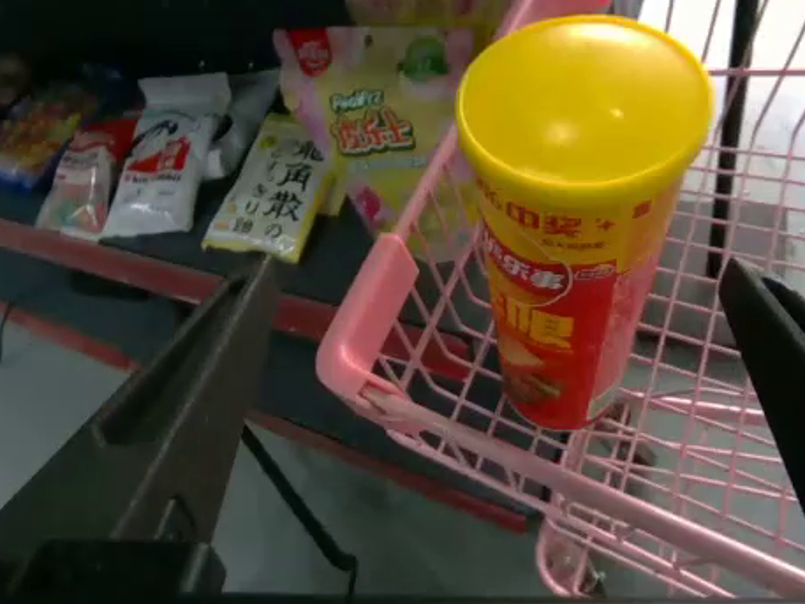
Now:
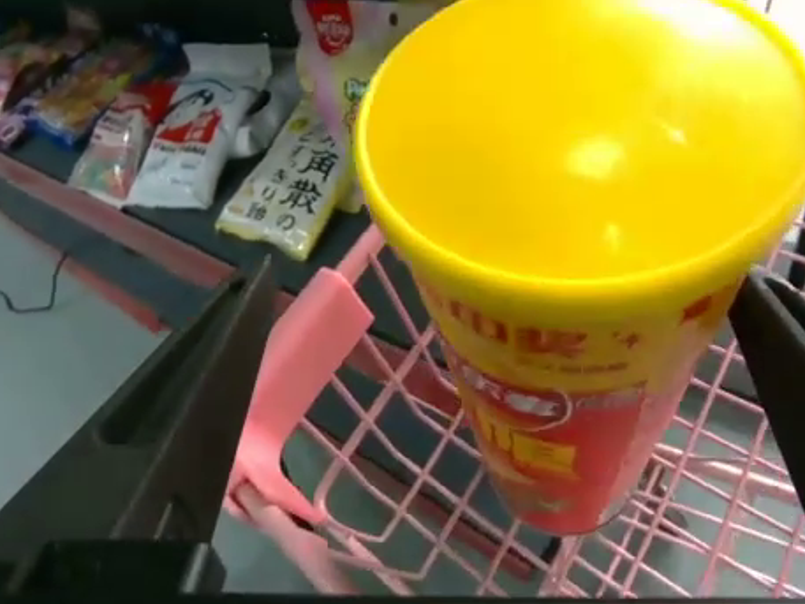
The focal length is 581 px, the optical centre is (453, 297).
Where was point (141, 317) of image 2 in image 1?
[104, 356]
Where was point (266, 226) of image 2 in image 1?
[255, 237]
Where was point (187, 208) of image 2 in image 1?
[169, 232]
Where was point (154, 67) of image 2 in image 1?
[102, 106]
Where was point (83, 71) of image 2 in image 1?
[27, 116]
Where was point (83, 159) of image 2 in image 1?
[49, 200]
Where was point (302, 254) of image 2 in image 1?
[293, 257]
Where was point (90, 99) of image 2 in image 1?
[44, 142]
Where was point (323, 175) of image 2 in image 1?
[301, 185]
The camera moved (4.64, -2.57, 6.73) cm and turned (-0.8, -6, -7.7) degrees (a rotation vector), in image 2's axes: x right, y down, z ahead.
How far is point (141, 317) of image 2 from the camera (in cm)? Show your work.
Match in image 1: (104, 356)
Lens distortion: small
Corrected for the turn = (104, 356) rotated by (0.8, 6, 7.7) degrees = (178, 304)
Parallax in x = 178 − 141 = 37 px
Pixels from centre = 178 − 453 = -275 px
Depth = (focal length × move right − pixels from centre × move ahead) / parallax = (581 × 4.64 − (-275) × 6.73) / 37 = (2695.84 − (-1850.75)) / 37 = 4546.59 / 37 = 122.9 cm
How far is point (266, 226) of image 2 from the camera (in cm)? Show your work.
Match in image 1: (255, 237)
Lens distortion: small
Corrected for the turn = (255, 237) rotated by (0.8, 6, 7.7) degrees = (330, 209)
Parallax in x = 330 − 266 = 64 px
Pixels from centre = 330 − 453 = -123 px
Depth = (focal length × move right − pixels from centre × move ahead) / parallax = (581 × 4.64 − (-123) × 6.73) / 64 = (2695.84 − (-827.79)) / 64 = 3523.63 / 64 = 55.1 cm
